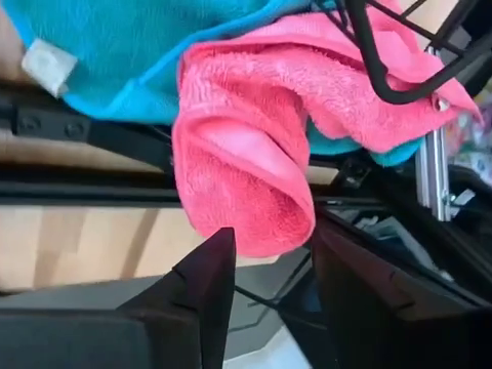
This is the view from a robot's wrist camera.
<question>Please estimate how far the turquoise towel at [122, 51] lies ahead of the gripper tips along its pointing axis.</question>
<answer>4.1 inches</answer>
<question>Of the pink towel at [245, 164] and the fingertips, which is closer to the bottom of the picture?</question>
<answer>the fingertips</answer>
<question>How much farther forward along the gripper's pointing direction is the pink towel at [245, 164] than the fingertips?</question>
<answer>2.2 inches</answer>
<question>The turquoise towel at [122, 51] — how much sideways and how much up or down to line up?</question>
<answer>left by 3.2 inches and up by 2.5 inches</answer>
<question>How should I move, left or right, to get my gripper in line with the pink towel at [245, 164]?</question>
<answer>left</answer>
